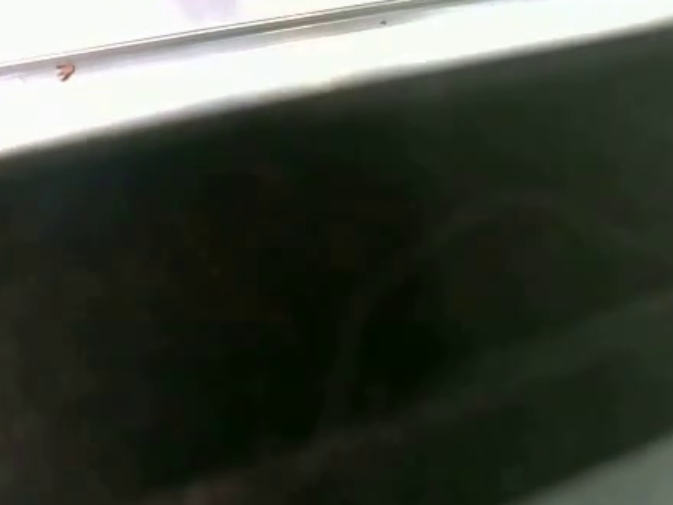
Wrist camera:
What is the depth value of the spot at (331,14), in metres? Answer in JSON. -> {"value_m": 0.214}
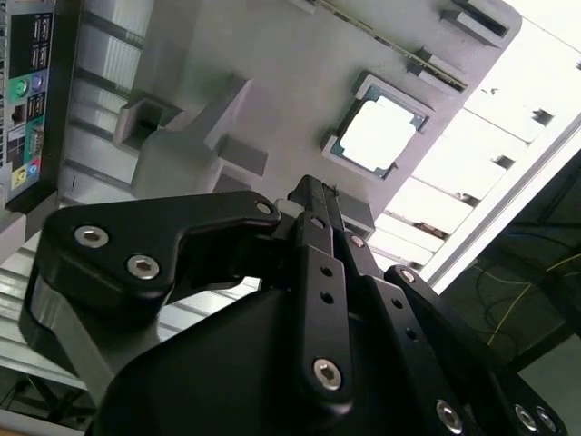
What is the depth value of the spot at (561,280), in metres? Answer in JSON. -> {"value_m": 1.363}
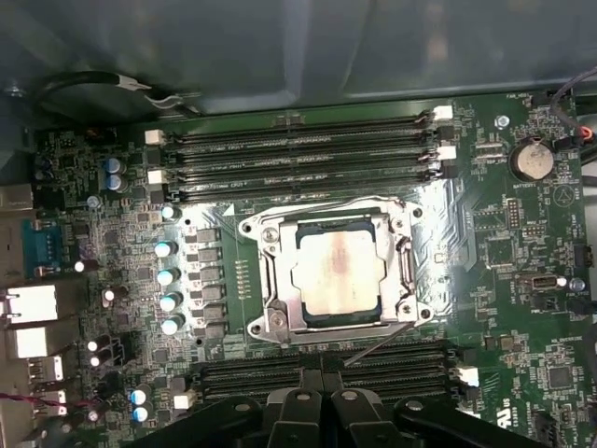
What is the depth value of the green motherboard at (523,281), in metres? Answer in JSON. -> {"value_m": 0.205}
